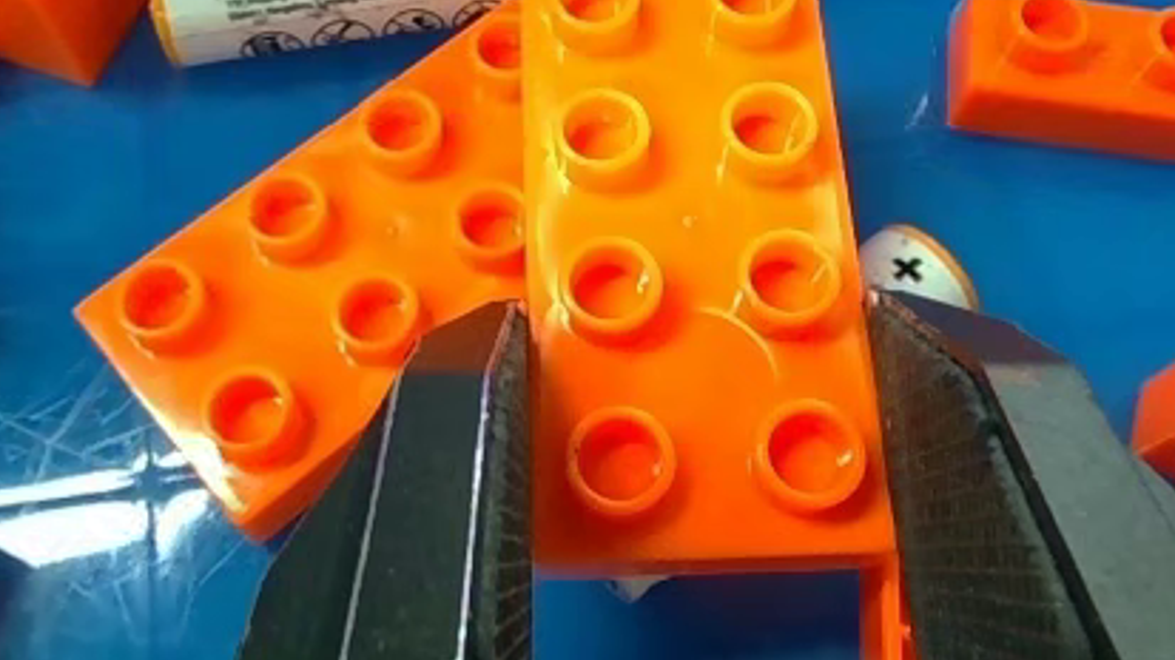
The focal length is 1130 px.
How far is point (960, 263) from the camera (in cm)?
13.6
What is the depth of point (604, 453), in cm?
9.3
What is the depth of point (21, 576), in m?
0.122
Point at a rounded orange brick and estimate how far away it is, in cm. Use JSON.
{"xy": [618, 448], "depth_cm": 9.3}
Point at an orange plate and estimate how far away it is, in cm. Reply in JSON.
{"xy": [706, 439], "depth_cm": 9.3}
